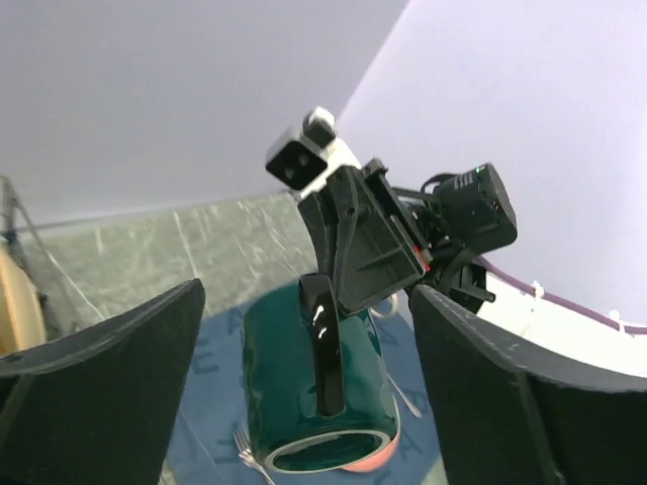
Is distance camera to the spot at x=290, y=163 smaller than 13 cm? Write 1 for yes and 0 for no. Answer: 0
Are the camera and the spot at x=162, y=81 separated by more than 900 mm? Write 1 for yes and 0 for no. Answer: 0
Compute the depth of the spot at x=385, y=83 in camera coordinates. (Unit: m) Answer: 0.837
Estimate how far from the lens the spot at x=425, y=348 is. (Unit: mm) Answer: 131
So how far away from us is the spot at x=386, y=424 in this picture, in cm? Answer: 21.6
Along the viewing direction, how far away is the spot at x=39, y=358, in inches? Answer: 3.0
